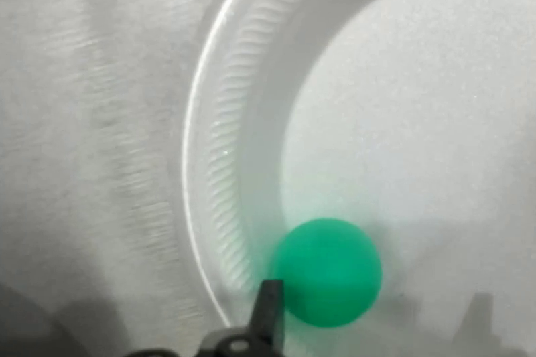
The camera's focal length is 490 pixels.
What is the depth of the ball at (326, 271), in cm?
18.0
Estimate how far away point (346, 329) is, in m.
0.202
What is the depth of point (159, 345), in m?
0.212
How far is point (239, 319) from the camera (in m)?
0.185
